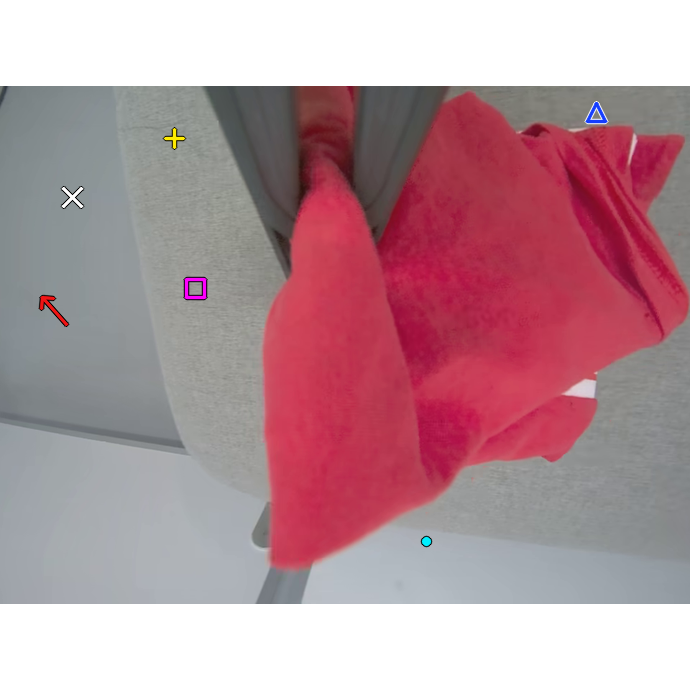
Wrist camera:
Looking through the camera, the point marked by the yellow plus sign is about 23.0 cm away.
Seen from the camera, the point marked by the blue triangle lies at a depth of 18.4 cm.
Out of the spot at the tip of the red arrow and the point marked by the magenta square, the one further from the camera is the spot at the tip of the red arrow.
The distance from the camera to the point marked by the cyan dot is 45.2 cm.
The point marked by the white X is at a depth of 76.1 cm.
